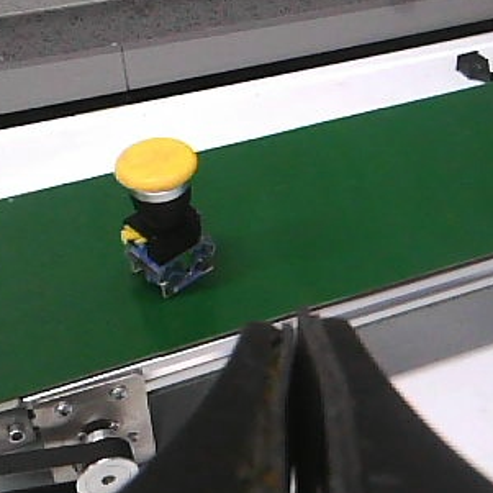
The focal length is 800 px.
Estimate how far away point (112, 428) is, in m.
0.375
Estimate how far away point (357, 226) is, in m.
0.439
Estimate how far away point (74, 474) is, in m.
0.361
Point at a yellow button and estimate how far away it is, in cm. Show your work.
Position in the image: (153, 164)
Opposite edges: (117, 165), (197, 165)
Apparent span = 197 − 117 = 80 px
Real span ≈ 3.7 cm
Distance = focal length × real span / apparent span = 800 × 3.7 / 80 = 37.0 cm
